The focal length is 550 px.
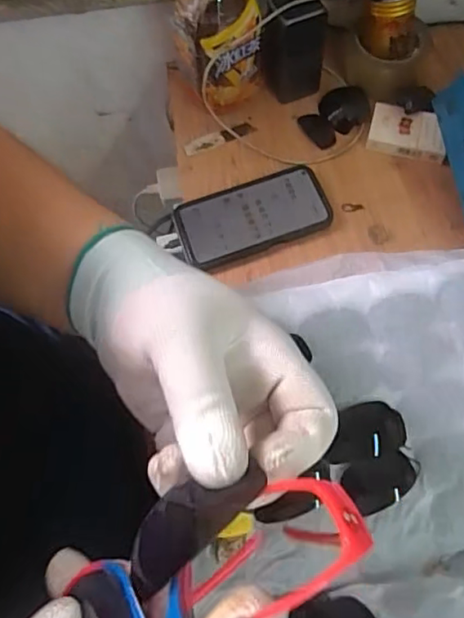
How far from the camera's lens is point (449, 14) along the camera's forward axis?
0.697 metres

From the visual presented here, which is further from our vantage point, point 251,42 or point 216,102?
point 216,102

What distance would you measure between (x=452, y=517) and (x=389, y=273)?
17.8 cm

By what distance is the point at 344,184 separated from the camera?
2.040 ft

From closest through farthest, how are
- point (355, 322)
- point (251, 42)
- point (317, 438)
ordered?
1. point (317, 438)
2. point (355, 322)
3. point (251, 42)

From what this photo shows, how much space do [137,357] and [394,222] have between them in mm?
446

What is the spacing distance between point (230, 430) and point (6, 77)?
2.315 ft

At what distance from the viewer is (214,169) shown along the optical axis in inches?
25.03

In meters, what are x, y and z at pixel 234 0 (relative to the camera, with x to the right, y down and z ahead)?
(0.002, -0.351, 0.574)

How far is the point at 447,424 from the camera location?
40.8 centimetres

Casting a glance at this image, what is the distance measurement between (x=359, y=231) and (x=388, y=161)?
0.324ft

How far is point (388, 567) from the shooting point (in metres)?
0.396

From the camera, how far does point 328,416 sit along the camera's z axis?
0.770 feet

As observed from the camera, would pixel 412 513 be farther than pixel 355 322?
No

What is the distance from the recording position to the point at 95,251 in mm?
283

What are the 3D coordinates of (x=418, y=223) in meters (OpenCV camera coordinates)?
(0.211, -0.099, 0.602)

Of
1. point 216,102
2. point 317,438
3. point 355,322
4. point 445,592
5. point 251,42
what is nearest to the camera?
point 317,438

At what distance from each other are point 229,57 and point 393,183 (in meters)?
0.234

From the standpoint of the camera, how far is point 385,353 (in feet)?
1.405

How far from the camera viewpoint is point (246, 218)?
597 mm

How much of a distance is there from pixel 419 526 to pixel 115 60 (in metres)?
0.644

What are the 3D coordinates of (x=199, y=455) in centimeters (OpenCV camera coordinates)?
(-1.1, 5.0, 20.8)

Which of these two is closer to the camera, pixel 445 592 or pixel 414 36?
pixel 445 592
